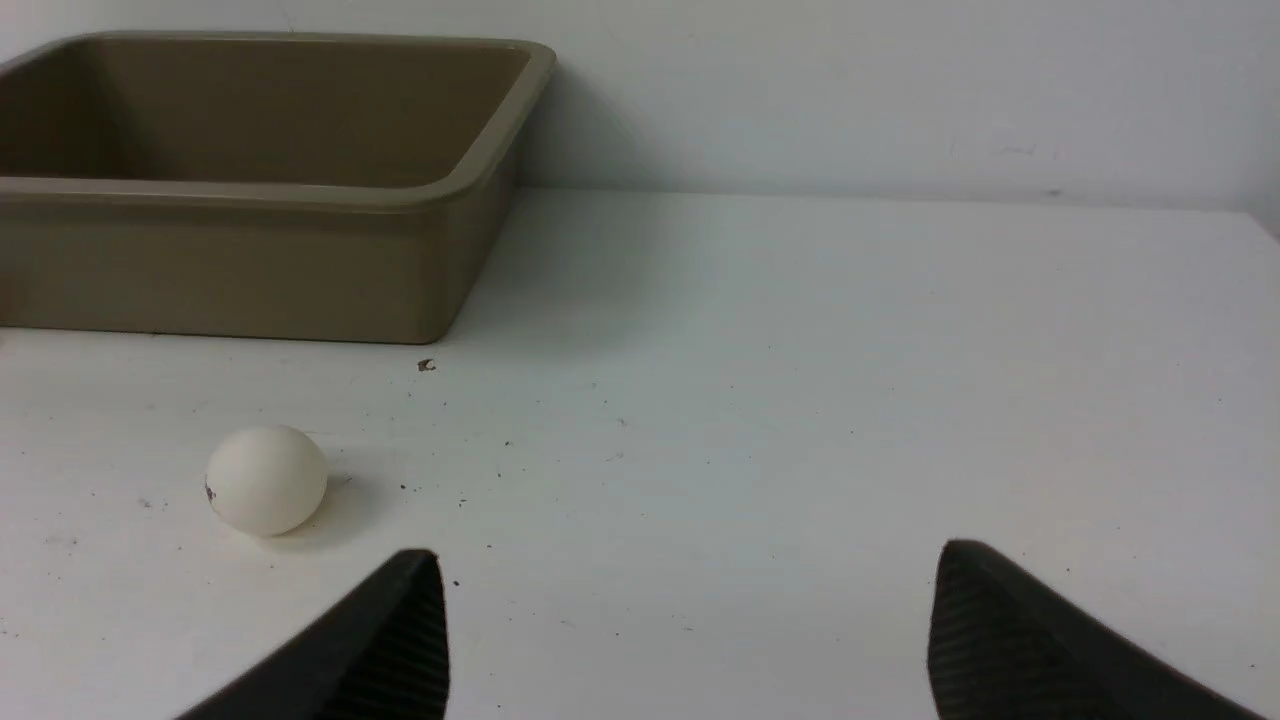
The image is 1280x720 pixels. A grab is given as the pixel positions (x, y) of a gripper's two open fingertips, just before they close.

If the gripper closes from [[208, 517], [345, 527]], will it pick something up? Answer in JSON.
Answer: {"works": true}

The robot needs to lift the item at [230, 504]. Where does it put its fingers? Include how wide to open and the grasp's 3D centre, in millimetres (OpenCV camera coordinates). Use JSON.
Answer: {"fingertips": [[189, 544], [364, 487]], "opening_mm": 60, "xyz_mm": [-136, 50, 328]}

